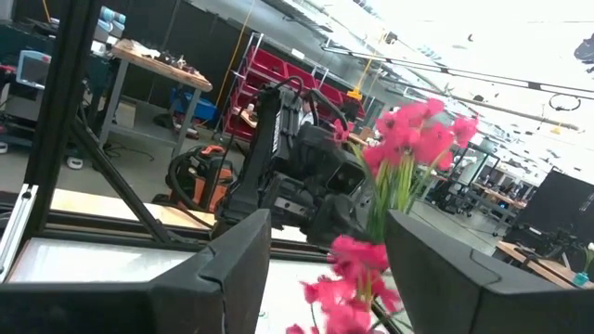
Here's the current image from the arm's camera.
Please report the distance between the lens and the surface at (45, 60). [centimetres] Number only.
190

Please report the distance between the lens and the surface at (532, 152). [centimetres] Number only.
479

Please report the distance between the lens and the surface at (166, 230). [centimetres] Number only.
64

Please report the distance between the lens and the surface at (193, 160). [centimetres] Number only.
217

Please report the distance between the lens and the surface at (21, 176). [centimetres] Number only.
191

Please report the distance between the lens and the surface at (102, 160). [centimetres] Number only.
51

